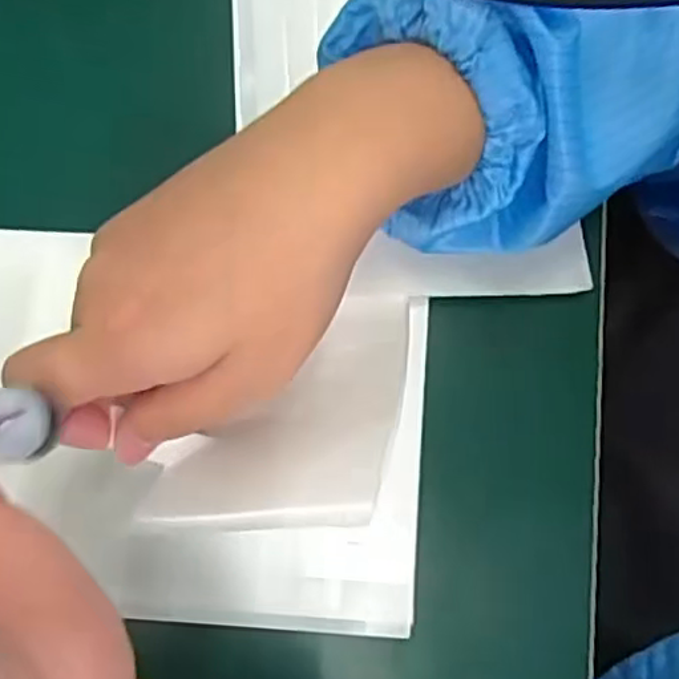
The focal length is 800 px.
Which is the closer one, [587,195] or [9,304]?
[587,195]

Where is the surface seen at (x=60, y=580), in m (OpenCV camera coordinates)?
(-0.069, 0.059, 0.198)

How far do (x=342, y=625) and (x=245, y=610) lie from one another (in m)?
0.039

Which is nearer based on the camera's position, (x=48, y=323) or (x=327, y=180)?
(x=327, y=180)

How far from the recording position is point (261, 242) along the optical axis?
0.243m

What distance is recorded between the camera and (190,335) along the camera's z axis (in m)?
0.249

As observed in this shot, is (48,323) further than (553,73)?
Yes

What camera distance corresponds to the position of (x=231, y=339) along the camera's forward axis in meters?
0.251

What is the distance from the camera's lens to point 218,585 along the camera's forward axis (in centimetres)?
33.1

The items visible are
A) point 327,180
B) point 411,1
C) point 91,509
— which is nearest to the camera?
point 327,180

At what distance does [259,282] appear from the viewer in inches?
9.72

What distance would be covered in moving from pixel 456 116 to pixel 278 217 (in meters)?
0.071

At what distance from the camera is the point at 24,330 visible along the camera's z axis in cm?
33.5

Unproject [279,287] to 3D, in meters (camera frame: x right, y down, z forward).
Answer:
(-0.019, -0.017, 0.249)

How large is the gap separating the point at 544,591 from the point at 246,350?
19.0 centimetres

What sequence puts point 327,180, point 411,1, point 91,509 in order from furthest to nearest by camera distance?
point 91,509 → point 411,1 → point 327,180

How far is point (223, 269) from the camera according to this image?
0.244 m

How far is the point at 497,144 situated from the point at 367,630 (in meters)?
0.194

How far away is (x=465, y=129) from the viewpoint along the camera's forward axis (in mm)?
267

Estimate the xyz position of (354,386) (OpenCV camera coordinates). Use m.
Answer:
(0.006, 0.019, 0.328)

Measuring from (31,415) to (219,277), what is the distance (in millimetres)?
68

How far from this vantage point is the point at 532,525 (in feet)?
1.202
